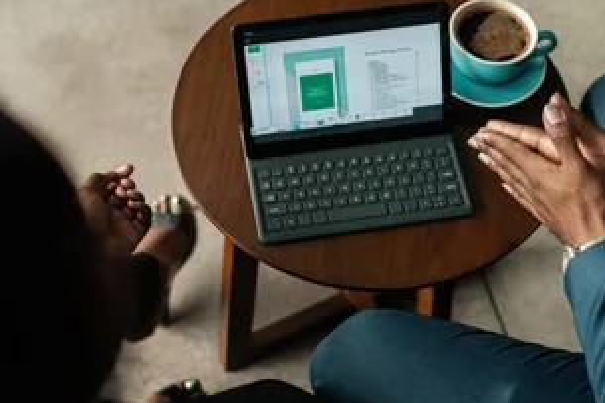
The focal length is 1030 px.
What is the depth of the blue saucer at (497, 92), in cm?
132.4
